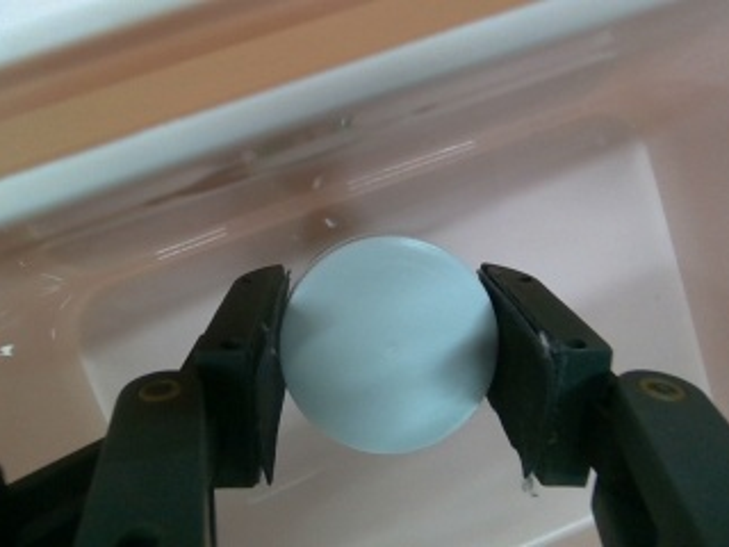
From where the camera is, is the round pale blue disc at pixel (383, 345) the more distant one compared to the point at (531, 245)? Answer: no
Tell me how far into the scene the point at (62, 429) sits, measured from the camera. In cm, please. Answer: 15.4
What's the distance from my viewpoint to the point at (105, 397) (cm)? Answer: 15.5
Is the point at (684, 518) at less than 2cm from the camera? Answer: no
How far are the round pale blue disc at pixel (383, 345) and the point at (105, 397) from each other (cm)? Answer: 11.7
How far away from the viewer does the point at (534, 265) sit (cm)? Answer: 17.5
What's the depth to the point at (661, 304) (cm)? Answer: 18.5
How far does the point at (531, 331) sit from the point at (531, 245) (cm)? Answer: 10.3
